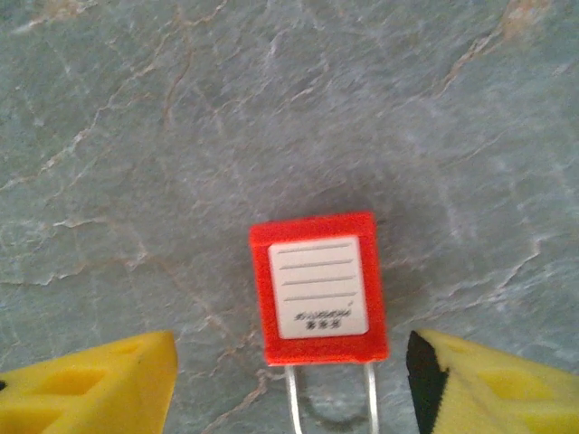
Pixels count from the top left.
How far does the camera sit from the surface at (114, 203)? No need to be exact.
Answer: 14cm.
I'd like the distance from the camera to the surface at (269, 42). No need to be exact.
Answer: 12cm.
How far away from the viewer does the surface at (329, 36) sit? No need to be exact.
Answer: 12cm.
